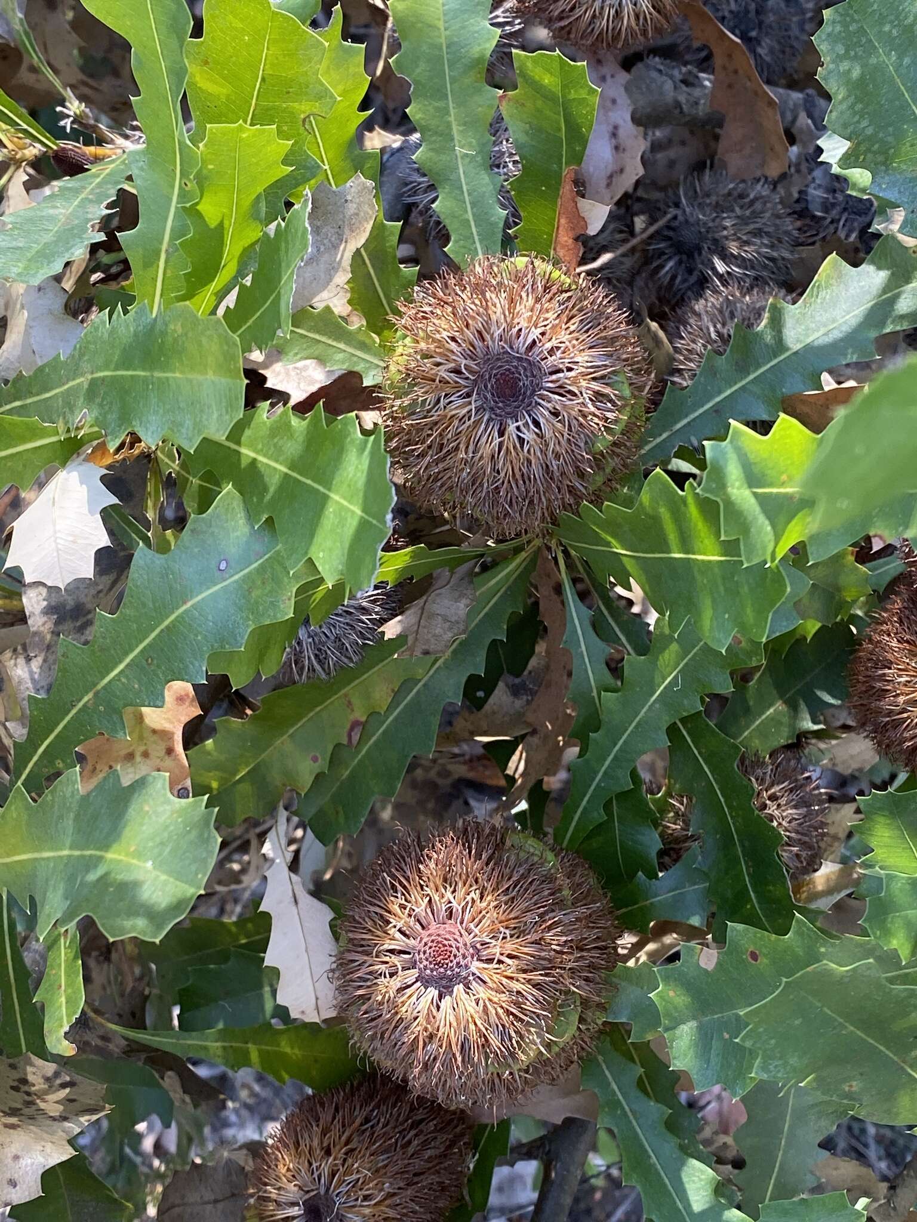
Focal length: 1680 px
Q: Camera-wise, the curled dry leaf at column 297, row 937 or the spiky banksia cone at column 474, row 964, which is closer? Use a full sentence.
A: From the camera's viewpoint, the closer of the curled dry leaf at column 297, row 937 and the spiky banksia cone at column 474, row 964 is the spiky banksia cone.
Q: What's the actual width across the spiky banksia cone at column 474, row 964? Use a full sentence.
A: To grasp the spiky banksia cone at column 474, row 964, the gripper must open about 9.0 centimeters.
Q: Please compute the straight-line distance between the spiky banksia cone at column 474, row 964 and the curled dry leaf at column 297, row 937. Use a full sentence.
A: distance from the spiky banksia cone at column 474, row 964 to the curled dry leaf at column 297, row 937 is roughly 11.7 centimeters
